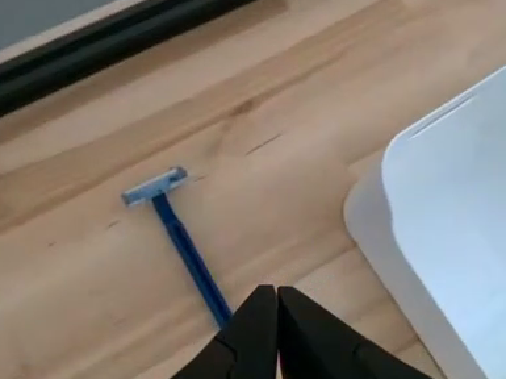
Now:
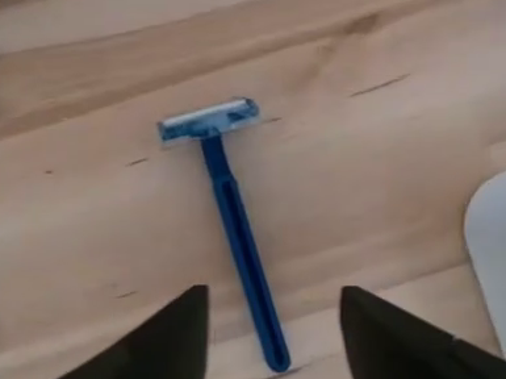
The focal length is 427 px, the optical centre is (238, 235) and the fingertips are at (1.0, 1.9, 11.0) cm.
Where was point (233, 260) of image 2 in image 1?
[192, 279]
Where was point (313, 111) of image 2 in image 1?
[225, 167]
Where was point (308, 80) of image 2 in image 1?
[216, 148]
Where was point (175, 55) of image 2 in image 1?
[125, 150]
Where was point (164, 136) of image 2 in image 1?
[127, 202]
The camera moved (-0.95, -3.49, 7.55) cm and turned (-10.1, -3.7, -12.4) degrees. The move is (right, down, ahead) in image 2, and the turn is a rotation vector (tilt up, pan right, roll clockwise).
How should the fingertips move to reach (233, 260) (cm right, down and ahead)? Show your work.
In image 1: (192, 279)
Lens distortion: small
Without the rotation = (192, 279) rotated by (10.1, 3.7, 12.4) degrees = (219, 196)
Disparity in y = 196 - 260 = -64 px
Pixels from centre = 196 - 235 = -39 px
Depth = (focal length * move down - pixels from centre * move ahead) / disparity = (427 * (-3.49) - (-39) * 7.55) / (-64) = (-1490.23 - (-294.45)) / (-64) = -1195.78 / (-64) = 18.7 cm
Right of the camera = (x - centre x) * depth / focal length = (233 - 238) * 18.7 / 427 = -0.2 cm
Down from the camera = (y - centre y) * depth / focal length = (260 - 235) * 18.7 / 427 = 1.1 cm
Offset = (right, down, depth) - fingertips = (-0.2, 1.1, 18.7) - (1.0, 1.9, 11.0) = (-1.2, -0.8, 7.7) cm
Between the fingers? no
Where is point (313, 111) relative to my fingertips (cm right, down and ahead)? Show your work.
In image 1: (225, 167)
Lens distortion: small
Without the rotation = (225, 167) rotated by (10.1, 3.7, 12.4) degrees = (276, 89)
Disparity in x = 276 - 313 = -37 px
Pixels from centre = 276 - 238 = 38 px
Depth = (focal length * move right - pixels from centre * move ahead) / disparity = (427 * (-0.95) - 38 * 7.55) / (-37) = (-405.65 - 286.9) / (-37) = -692.55 / (-37) = 18.7 cm
Right of the camera = (x - centre x) * depth / focal length = (313 - 238) * 18.7 / 427 = 3.3 cm
Down from the camera = (y - centre y) * depth / focal length = (111 - 235) * 18.7 / 427 = -5.4 cm
Offset = (right, down, depth) - fingertips = (3.3, -5.4, 18.7) - (1.0, 1.9, 11.0) = (2.3, -7.3, 7.7) cm
Between the fingers? no
